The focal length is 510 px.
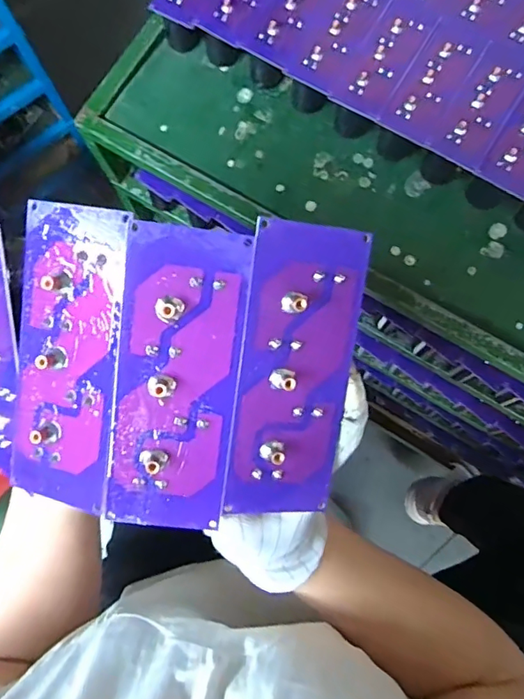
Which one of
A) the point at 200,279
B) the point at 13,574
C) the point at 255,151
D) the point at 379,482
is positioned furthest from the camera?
the point at 379,482

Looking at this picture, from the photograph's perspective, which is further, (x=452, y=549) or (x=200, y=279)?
(x=452, y=549)

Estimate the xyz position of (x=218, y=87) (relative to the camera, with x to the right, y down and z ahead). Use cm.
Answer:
(-4.8, -29.4, 57.4)

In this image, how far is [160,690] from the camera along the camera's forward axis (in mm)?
251

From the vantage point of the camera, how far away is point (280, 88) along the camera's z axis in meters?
0.564

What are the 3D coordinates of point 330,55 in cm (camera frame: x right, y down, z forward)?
(6.9, -29.6, 51.5)

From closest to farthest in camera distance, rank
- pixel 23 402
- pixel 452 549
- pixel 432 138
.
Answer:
pixel 23 402, pixel 432 138, pixel 452 549

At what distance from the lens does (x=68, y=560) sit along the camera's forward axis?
0.392 meters

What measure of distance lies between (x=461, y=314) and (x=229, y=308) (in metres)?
0.357

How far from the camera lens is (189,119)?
56.4 centimetres

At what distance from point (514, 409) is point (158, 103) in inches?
21.27

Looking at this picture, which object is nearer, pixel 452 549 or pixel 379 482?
pixel 452 549

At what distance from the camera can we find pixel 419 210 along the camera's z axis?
1.745ft

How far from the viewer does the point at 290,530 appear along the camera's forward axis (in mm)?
273

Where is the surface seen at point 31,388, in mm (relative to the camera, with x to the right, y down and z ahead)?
(-109, 19, 242)

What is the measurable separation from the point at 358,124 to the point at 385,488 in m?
0.925

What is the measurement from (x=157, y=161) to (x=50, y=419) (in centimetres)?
38.4

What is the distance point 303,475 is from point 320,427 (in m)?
0.025

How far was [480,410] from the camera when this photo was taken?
2.216 ft

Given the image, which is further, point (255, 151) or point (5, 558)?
point (255, 151)

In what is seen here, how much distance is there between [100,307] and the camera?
22.6 centimetres

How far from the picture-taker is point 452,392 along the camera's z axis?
68.9 centimetres

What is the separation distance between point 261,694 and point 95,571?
196mm
